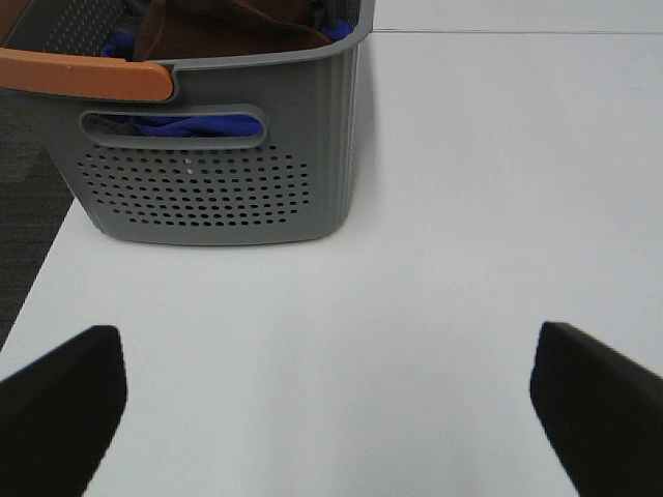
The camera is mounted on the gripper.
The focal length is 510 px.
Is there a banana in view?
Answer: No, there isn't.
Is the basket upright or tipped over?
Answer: Upright
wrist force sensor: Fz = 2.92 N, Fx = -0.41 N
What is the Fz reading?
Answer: 2.92 N
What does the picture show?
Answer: A grey plastic basket with an orange handle, holding brown and blue cloth-like items, stands on a white surface, with two dark gripper fingers at the lower edges.
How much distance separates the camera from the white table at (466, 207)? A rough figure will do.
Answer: I'd estimate 48 cm.
